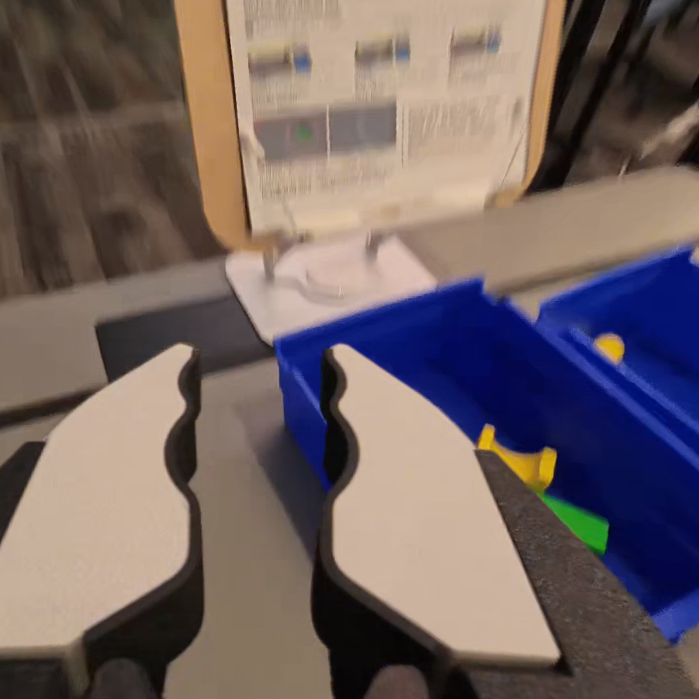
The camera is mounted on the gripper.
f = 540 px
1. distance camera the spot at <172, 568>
67 mm
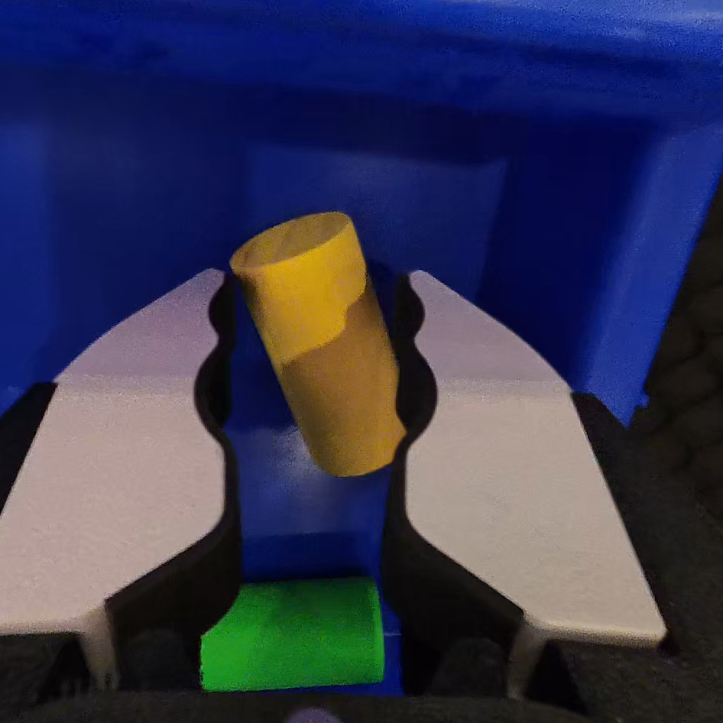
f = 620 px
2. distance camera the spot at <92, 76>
134 mm
